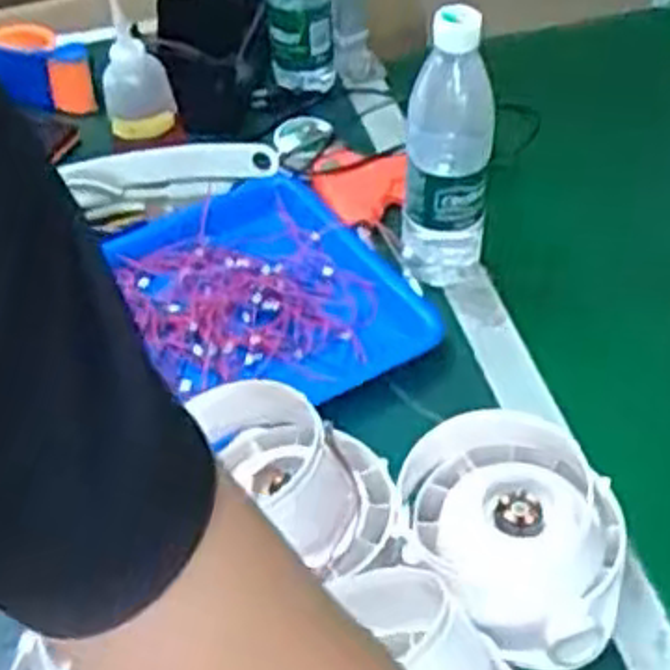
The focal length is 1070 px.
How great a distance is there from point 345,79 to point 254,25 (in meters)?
0.118

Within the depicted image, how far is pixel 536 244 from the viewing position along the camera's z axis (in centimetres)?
118.0

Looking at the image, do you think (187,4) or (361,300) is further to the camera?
(187,4)

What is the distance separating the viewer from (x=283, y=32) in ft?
3.392

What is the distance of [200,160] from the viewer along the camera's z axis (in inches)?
38.04

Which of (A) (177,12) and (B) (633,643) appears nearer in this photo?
(B) (633,643)

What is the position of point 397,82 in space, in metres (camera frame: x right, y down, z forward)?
(0.065, -0.263, 1.124)

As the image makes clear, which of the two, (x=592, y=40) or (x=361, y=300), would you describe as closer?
(x=361, y=300)

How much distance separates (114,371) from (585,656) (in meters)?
0.493

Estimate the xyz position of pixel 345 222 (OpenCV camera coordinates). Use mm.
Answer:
(9, -95, 904)

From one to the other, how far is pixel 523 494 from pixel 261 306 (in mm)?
278

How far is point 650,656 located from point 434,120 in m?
0.395

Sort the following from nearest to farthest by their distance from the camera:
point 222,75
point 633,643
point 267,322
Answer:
point 633,643, point 267,322, point 222,75

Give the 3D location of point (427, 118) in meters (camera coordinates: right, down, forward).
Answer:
(0.067, -0.157, 0.777)

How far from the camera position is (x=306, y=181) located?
0.939 m

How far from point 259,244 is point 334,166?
0.100m

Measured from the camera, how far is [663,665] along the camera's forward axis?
649mm

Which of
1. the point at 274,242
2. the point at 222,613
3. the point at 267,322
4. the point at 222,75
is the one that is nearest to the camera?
the point at 222,613

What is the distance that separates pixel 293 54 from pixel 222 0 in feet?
0.307

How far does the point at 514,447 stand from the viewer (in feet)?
2.260

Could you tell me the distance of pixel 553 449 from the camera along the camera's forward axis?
2.236 feet

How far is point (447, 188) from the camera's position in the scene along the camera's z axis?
0.802 meters

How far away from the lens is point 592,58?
1134 mm
